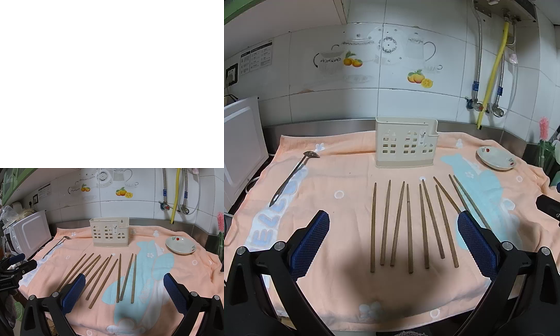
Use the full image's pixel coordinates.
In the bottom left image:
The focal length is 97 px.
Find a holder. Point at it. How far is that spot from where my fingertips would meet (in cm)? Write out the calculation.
Where the fingertips would meet: pixel (124, 273), depth ≈ 12.9 cm
Holder: pixel (111, 233), depth ≈ 46.3 cm
Ahead = object depth − fingertip depth = 46.3 − 12.9 = 33.4 cm
Right of the fingertips ≈ -6.3 cm
Down from the fingertips ≈ -10.4 cm
Straight-line distance = √(ahead² + right² + down²) = √(33.4² + (-6.3)² + (-10.4)²) = 35.5 cm
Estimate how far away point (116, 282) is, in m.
0.306
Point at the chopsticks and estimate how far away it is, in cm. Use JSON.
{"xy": [119, 277], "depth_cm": 32.8}
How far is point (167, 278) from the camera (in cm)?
9.7
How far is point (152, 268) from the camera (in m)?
0.359
